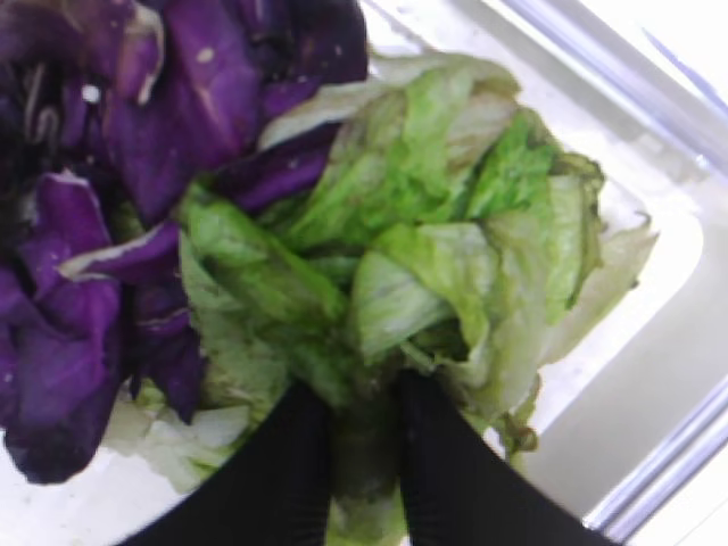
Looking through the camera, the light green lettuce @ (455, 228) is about 9.6 cm away.
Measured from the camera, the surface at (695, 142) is 11.8 cm away.
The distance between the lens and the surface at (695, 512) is 16.0 cm.
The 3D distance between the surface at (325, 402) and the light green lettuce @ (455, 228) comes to 3.9 cm.
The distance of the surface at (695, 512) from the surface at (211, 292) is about 15.3 cm.
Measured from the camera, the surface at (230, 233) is 9.0 cm away.
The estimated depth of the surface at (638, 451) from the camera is 15.3 cm.
